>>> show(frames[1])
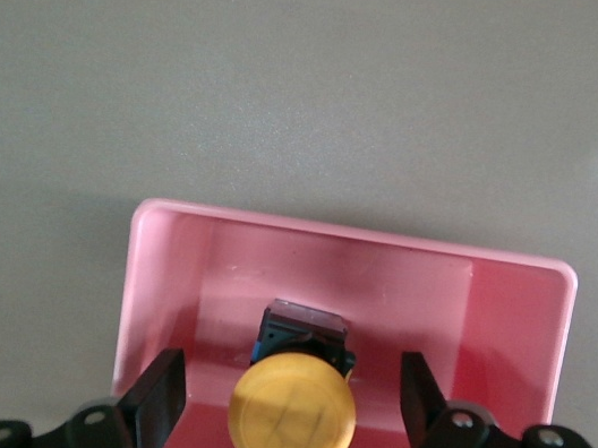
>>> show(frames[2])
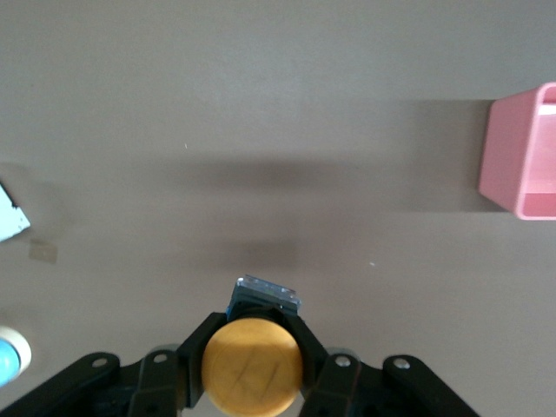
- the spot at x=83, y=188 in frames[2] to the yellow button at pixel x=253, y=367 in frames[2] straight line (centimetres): 29.9
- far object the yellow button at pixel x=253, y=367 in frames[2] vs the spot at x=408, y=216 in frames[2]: spot at x=408, y=216 in frames[2]
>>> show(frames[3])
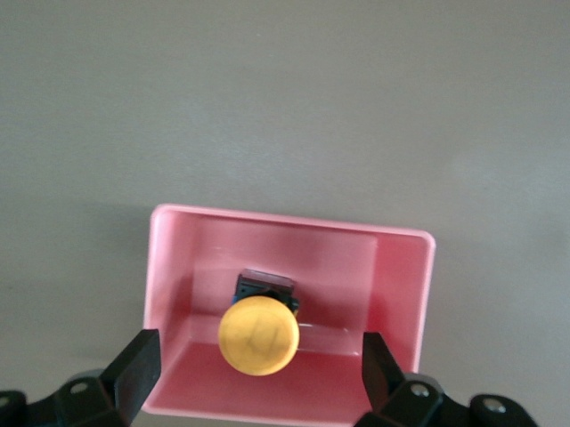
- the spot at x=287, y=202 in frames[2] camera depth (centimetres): 34.5
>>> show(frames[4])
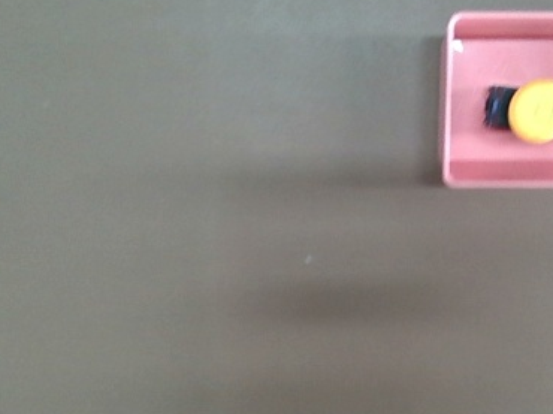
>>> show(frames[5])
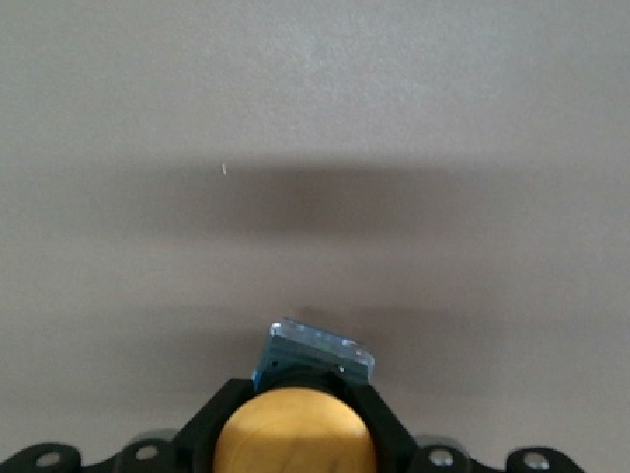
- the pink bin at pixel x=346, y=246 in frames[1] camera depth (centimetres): 20.7
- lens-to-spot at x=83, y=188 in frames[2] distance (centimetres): 33.9
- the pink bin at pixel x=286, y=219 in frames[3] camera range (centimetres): 17.7
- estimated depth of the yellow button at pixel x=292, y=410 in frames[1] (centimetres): 13.1
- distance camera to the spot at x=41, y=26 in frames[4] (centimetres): 45.6
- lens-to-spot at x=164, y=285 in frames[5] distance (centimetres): 22.7
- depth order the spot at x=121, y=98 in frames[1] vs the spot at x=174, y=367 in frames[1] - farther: spot at x=121, y=98 in frames[1]
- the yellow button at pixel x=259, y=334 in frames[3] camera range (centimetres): 16.2
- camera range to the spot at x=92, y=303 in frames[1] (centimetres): 21.5
